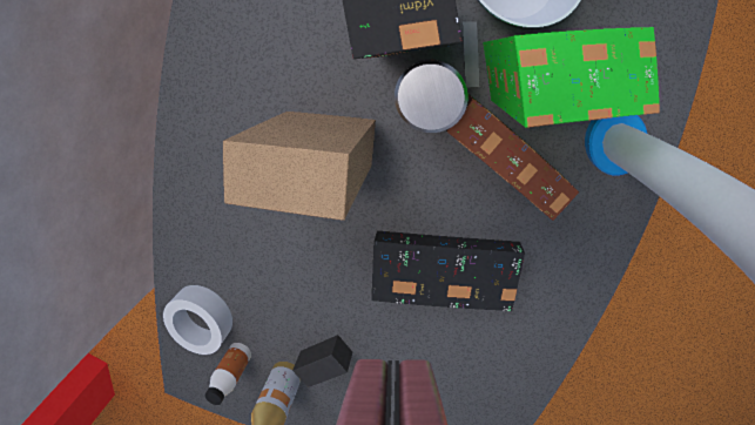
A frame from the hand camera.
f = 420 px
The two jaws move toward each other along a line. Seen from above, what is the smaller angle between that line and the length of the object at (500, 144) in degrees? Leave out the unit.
37
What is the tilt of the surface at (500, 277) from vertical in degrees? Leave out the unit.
90
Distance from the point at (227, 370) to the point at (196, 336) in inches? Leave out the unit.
4
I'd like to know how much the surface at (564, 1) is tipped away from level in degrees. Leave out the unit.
81
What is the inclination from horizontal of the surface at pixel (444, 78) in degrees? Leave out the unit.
0
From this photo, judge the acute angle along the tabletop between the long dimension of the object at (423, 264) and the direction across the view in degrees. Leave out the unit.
2
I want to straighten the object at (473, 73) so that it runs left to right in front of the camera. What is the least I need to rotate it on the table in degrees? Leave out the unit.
86
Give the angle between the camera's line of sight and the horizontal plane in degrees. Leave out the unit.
67
